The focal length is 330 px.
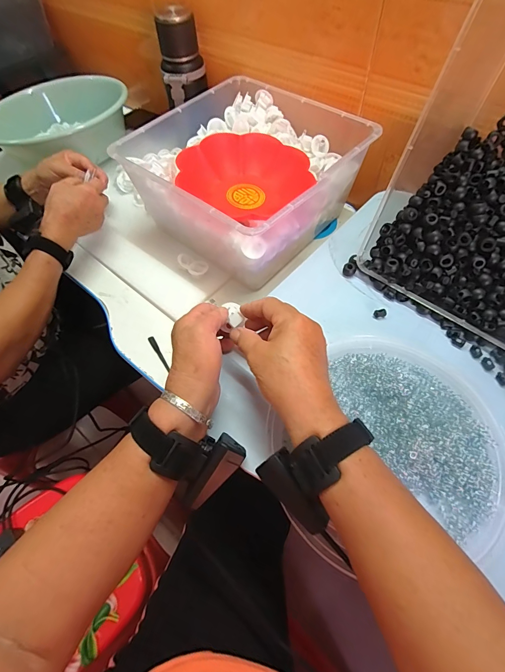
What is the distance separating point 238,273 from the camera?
51.7 centimetres

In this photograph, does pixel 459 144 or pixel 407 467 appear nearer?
pixel 407 467

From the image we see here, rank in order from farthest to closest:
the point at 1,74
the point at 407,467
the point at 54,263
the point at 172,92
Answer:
the point at 1,74, the point at 172,92, the point at 54,263, the point at 407,467

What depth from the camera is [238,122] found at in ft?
1.884

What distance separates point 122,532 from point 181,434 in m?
0.085

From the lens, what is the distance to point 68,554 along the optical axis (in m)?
0.245

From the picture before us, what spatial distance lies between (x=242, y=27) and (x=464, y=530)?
2.533 feet

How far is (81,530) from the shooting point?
0.827ft

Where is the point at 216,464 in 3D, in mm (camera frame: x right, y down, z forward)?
(-34, 121, 312)

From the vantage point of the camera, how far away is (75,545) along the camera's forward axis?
0.811ft

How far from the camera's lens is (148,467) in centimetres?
27.5

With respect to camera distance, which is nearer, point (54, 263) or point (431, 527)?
point (431, 527)

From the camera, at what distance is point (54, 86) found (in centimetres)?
73.7

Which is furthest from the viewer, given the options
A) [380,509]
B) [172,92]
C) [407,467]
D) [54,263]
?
[172,92]

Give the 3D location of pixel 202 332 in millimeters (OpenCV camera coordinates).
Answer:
(-46, -3, 306)

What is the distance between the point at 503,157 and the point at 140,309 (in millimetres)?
533

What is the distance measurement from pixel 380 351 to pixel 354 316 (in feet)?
0.189

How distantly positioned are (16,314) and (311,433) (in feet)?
1.393

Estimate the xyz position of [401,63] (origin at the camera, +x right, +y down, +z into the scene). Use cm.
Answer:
(19.8, -36.4, 44.5)

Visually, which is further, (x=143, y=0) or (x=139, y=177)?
(x=143, y=0)

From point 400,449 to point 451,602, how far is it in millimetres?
145

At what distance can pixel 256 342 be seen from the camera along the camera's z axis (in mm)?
302

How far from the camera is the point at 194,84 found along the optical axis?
2.036ft
